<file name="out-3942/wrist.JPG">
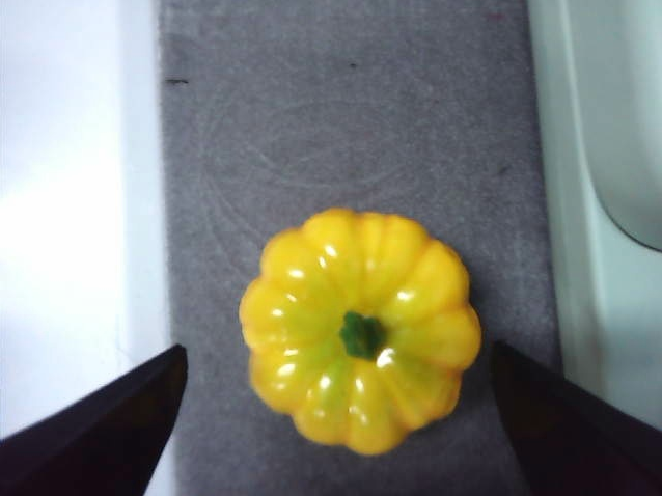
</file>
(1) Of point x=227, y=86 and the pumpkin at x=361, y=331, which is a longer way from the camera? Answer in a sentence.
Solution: I think point x=227, y=86.
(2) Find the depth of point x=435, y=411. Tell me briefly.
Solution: Estimated at 13.9 cm.
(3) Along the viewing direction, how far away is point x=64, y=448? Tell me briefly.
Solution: About 7.7 cm from the camera.
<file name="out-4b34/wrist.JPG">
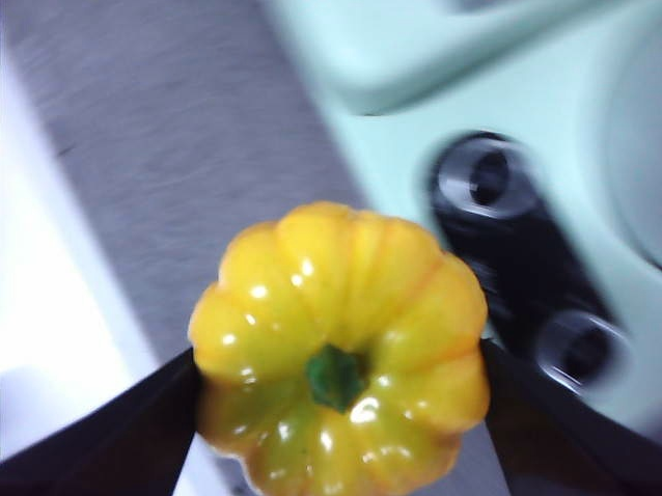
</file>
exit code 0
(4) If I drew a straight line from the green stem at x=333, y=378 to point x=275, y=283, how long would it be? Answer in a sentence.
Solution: The distance is about 2.3 cm.
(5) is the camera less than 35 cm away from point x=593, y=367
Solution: Yes
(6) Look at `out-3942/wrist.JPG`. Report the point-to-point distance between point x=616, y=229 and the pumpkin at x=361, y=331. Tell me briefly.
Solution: Around 8.1 cm.
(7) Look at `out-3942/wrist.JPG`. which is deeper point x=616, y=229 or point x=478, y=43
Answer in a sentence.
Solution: Point x=478, y=43 is further away.
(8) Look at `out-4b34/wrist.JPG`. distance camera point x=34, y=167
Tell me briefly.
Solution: Estimated at 28.3 cm.
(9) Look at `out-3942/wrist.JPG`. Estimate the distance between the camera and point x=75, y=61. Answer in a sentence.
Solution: Its depth is about 20.6 cm.
